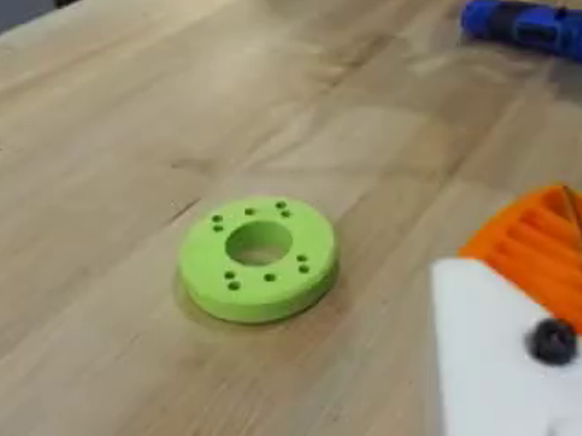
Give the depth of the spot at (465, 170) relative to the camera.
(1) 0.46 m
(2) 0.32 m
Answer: 1
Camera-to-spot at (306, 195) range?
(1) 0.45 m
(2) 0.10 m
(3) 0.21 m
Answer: 1
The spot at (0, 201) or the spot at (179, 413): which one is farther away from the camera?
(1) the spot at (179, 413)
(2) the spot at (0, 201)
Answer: 2
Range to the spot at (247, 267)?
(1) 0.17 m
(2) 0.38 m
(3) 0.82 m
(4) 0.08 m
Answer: 2
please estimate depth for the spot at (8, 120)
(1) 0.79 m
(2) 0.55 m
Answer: 2
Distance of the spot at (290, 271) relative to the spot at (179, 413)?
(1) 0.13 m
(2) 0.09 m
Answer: 2
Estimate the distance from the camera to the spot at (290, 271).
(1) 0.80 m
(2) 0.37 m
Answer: 2
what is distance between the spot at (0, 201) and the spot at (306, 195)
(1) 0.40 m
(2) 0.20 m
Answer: 2
